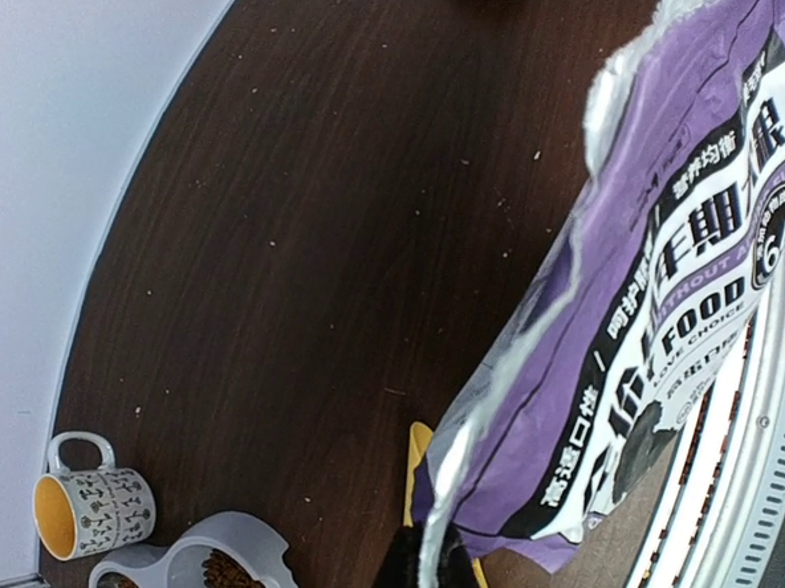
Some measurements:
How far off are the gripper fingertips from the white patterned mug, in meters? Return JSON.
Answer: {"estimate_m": 0.410}
